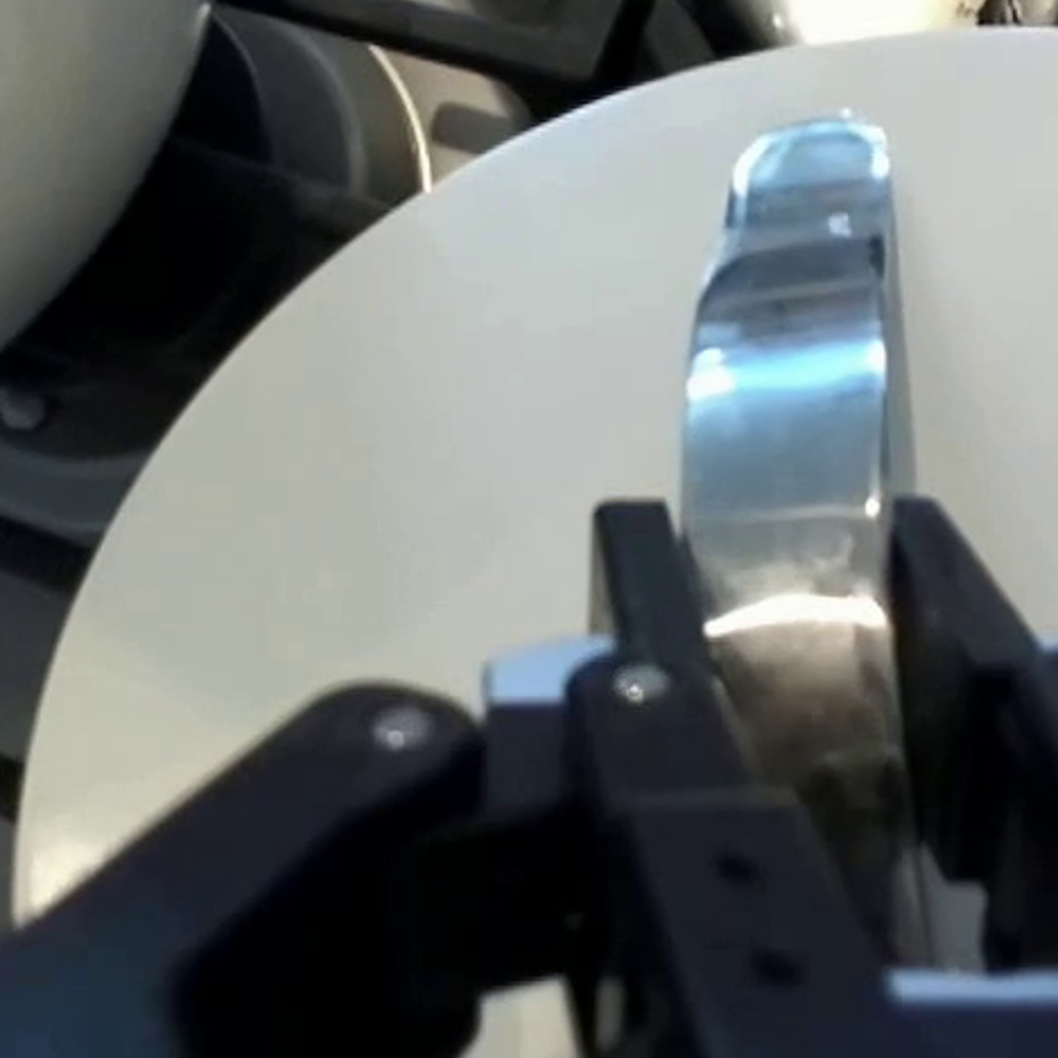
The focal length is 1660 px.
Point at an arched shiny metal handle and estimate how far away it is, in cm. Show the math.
Position in the image: (826, 715)
Opposite edges: (687, 545), (886, 536)
Span in pixels = √((886 - 687)² + (545 - 536)²) = 199 px
True span ≈ 1.8 cm
Depth = focal length × true span / span in pixels = 1660 × 1.8 / 199 = 15.0 cm
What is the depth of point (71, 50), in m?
0.229
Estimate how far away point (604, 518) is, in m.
0.161
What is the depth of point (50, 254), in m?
0.254
